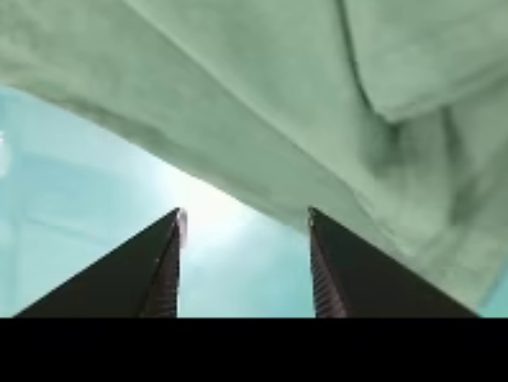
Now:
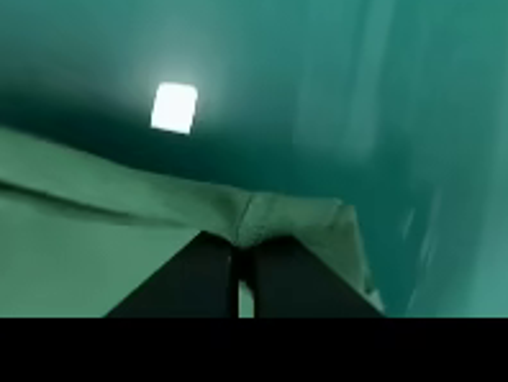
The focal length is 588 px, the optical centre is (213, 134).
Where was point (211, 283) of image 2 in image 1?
on the gripper
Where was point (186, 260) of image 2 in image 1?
on the gripper
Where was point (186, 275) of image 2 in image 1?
on the gripper
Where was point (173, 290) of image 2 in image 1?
on the gripper
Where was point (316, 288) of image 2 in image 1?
on the gripper
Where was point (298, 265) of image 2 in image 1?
on the gripper
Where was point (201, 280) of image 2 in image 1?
on the gripper
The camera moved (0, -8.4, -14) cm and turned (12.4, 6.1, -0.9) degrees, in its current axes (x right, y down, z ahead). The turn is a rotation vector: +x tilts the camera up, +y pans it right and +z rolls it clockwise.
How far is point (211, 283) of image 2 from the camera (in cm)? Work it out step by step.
Same point in image 1: it moves with the camera, so can't triangulate
Depth by eye: about 11.8 cm
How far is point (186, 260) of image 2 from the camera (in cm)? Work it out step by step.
Same point in image 1: it moves with the camera, so can't triangulate
Depth by eye: about 12.9 cm
